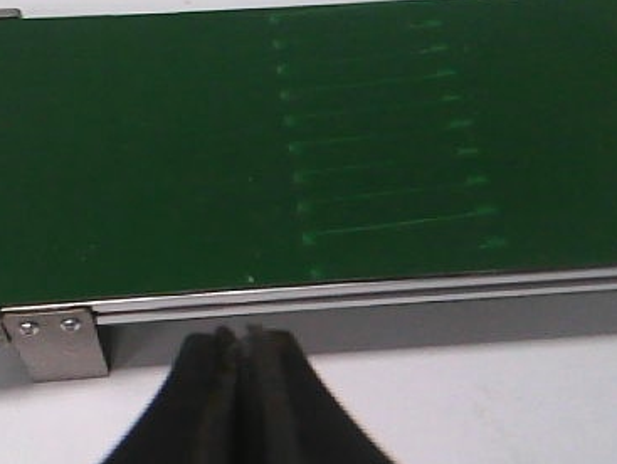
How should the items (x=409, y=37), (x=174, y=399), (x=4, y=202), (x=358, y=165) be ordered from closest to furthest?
1. (x=174, y=399)
2. (x=4, y=202)
3. (x=358, y=165)
4. (x=409, y=37)

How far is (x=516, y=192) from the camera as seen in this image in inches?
13.65

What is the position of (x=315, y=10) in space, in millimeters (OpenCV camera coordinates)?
(3, -105, 391)

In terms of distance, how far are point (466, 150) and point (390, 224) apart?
0.051 metres

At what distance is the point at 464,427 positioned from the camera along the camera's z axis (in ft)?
1.211

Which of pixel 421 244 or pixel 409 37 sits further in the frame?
pixel 409 37

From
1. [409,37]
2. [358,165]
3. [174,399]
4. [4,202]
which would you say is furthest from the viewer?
[409,37]

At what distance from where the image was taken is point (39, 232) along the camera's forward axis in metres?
0.318

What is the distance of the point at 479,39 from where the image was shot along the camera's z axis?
0.388 m

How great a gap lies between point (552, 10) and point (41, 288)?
26.8cm

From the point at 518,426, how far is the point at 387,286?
0.099 metres

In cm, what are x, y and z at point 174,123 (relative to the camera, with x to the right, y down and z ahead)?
(-5.8, -4.7, 35.1)

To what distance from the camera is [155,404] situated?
0.318 feet

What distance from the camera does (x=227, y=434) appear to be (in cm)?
9.7

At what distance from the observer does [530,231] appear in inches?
13.30

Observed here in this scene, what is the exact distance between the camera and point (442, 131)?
1.181ft

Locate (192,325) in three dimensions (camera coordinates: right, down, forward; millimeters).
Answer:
(-54, 43, 381)

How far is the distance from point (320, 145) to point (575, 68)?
0.411ft

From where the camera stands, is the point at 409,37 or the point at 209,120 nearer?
the point at 209,120

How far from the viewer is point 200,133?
349 millimetres

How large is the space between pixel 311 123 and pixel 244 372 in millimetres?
255

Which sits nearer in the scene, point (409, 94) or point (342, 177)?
point (342, 177)

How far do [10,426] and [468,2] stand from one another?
285 millimetres
